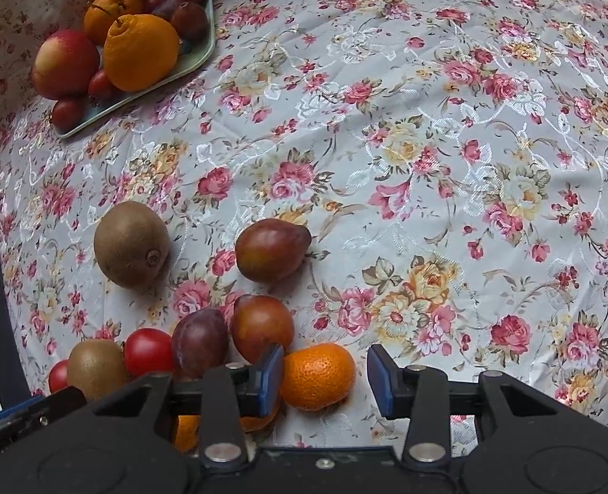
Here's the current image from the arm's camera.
[request] What's the z-distance of the spot at pixel (273, 146) from the camera (cm)?
[reply] Maybe 22.1 centimetres.
[request] What's the z-distance of the spot at pixel (106, 189) from the camera (cm)?
[reply] Maybe 24.6 centimetres.
[request] What's the z-distance of the spot at pixel (405, 200) from the camera (cm)?
[reply] Maybe 20.0 centimetres.
[request] What's the z-distance of the spot at pixel (363, 269) from the camera (cm)?
[reply] Maybe 19.5 centimetres.
[request] What's the z-distance of the spot at pixel (97, 116) from the camera (cm)?
[reply] Maybe 25.9 centimetres.
[request] What's the z-distance of the spot at pixel (89, 378) from the camera (cm)?
[reply] Maybe 17.0 centimetres.
[request] how far apart the spot at pixel (273, 146) and the spot at pixel (97, 116)
In cm, please.
[reply] Around 18.0 centimetres.
[request] how far away is the spot at pixel (482, 252) from the camera in this shot
In cm, please.
[reply] 18.4 centimetres.
